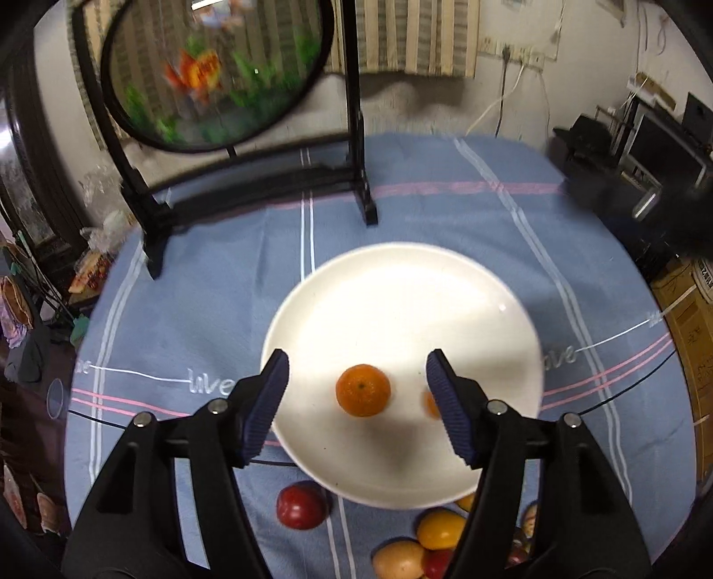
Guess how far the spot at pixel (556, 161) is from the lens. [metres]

I'd estimate 1.007 metres.

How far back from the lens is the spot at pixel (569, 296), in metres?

The spot at pixel (569, 296) sits about 0.267 metres away.

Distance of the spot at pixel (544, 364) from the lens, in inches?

Estimated at 9.1 inches.

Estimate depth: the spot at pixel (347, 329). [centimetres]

About 26.7 centimetres from the camera.

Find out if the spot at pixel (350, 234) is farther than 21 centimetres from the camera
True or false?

true

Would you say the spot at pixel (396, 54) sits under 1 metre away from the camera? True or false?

true

